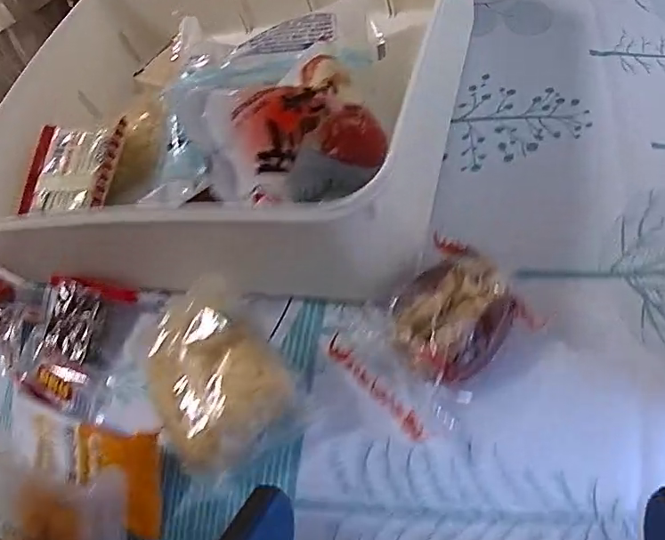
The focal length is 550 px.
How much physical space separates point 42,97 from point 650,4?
45.2cm

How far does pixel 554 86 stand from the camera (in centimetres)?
29.3

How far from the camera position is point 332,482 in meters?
0.22

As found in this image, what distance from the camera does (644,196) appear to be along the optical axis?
24.0cm

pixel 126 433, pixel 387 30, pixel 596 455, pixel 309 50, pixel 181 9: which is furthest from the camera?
pixel 181 9

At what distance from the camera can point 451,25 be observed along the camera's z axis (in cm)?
26.0

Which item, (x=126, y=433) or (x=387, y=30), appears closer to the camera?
(x=126, y=433)

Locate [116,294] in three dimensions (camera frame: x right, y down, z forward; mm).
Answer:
(-123, 10, 292)

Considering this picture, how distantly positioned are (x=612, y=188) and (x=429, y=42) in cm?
12.0

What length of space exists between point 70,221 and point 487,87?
0.24 metres

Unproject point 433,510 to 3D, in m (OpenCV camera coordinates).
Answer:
(0.038, 0.097, 0.203)

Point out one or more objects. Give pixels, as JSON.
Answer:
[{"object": "white rigid plastic bin", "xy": [430, 90]}]

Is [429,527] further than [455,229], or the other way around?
[455,229]

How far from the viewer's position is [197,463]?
22.2cm

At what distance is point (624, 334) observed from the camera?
0.21 m

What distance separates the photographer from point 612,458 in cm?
18.8

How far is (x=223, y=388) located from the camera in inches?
8.88

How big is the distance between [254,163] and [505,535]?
0.609ft
